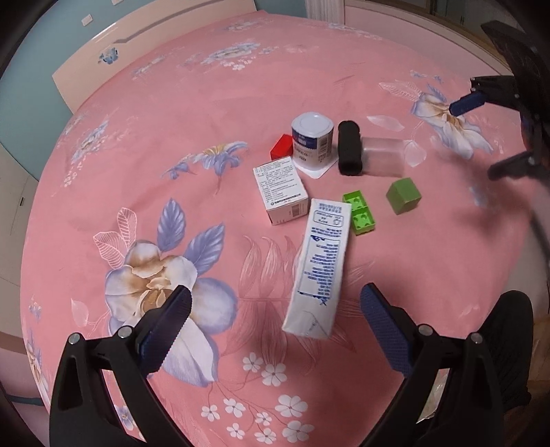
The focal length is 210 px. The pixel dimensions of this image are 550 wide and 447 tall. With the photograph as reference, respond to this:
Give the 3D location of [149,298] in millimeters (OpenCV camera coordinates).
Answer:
(-155, 84, 210)

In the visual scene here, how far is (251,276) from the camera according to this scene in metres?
0.206

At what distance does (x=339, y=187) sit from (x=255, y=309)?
171 millimetres

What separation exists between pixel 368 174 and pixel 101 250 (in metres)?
0.413

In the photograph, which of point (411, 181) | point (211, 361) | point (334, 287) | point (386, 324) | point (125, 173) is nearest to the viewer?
point (386, 324)

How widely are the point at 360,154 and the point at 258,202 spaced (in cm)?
13.9

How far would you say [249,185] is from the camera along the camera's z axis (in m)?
0.258

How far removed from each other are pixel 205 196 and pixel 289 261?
137 mm

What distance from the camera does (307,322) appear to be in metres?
0.142

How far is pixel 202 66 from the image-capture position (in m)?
0.505

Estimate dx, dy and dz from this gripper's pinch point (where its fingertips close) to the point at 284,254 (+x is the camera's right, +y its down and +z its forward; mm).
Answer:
(8, -8, 84)

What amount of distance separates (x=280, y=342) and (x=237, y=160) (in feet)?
0.745

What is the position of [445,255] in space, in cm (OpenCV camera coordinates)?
(19.5, 3.2, 18.5)

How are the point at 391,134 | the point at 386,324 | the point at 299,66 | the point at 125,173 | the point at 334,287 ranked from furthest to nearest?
the point at 299,66
the point at 125,173
the point at 391,134
the point at 334,287
the point at 386,324

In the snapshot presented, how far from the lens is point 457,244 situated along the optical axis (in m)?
0.187

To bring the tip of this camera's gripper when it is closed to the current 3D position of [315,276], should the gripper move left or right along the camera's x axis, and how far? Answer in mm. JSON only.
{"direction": "right", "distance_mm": 29}

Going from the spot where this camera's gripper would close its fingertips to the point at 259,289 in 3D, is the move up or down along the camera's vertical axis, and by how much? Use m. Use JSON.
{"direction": "down", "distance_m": 0.024}

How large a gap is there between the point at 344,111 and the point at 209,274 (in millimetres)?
321

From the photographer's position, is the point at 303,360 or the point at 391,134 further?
the point at 391,134

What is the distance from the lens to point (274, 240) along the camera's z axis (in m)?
0.224

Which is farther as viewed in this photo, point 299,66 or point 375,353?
point 299,66

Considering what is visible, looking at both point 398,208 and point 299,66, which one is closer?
point 398,208

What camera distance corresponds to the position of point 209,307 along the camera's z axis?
197mm

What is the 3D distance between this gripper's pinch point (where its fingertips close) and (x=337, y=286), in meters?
0.051

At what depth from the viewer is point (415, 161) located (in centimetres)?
24.1

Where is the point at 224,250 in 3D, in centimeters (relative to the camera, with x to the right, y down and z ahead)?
(-5.8, 2.3, 22.4)

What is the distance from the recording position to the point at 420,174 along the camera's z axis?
23.3 centimetres
